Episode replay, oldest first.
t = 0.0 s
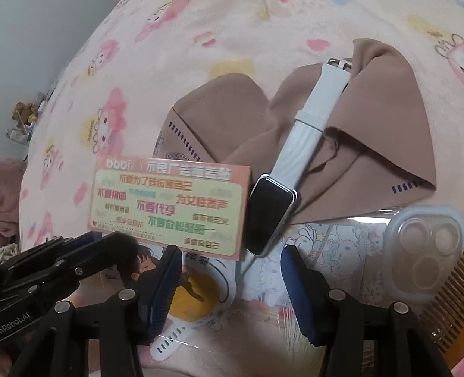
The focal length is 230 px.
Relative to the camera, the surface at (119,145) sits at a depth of 20.8 cm.
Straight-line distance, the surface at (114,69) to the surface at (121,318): 29.8 cm.
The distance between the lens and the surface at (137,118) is 19.9 cm.
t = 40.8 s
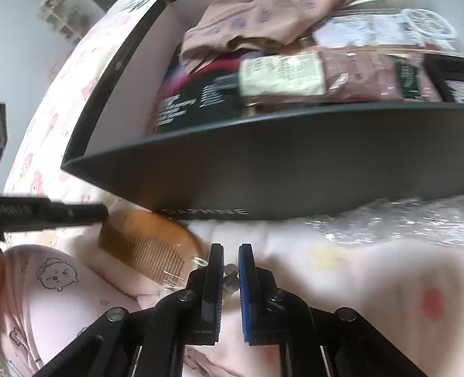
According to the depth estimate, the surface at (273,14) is 15.4 cm from the camera.
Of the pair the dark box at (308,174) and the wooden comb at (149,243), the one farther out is the wooden comb.
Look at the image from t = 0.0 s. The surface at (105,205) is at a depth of 13.5 cm.
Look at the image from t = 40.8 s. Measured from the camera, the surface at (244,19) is 16.6 cm away.
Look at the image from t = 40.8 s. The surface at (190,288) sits 8.4 cm from the camera.
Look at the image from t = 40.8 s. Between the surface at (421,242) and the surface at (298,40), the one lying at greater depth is the surface at (298,40).
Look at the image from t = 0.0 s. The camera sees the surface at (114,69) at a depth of 24.6 cm.
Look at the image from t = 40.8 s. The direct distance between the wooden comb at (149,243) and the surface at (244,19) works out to 21.4 cm.
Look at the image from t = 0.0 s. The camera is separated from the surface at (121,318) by 6.2 cm.
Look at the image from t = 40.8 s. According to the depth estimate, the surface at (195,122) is 17.0 cm from the camera.
